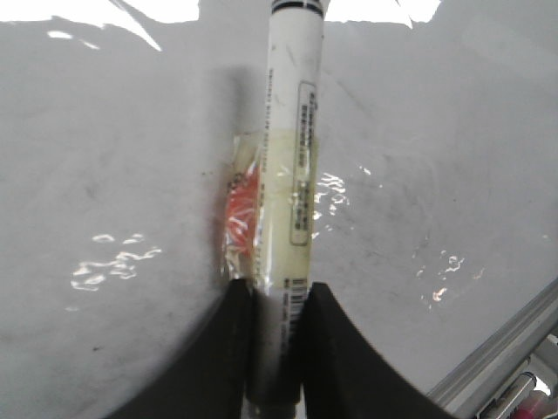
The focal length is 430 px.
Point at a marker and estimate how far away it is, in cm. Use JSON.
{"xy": [288, 156], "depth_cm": 10.2}
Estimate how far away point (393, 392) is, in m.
0.069
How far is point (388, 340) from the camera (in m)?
0.156
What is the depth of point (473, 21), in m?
0.247
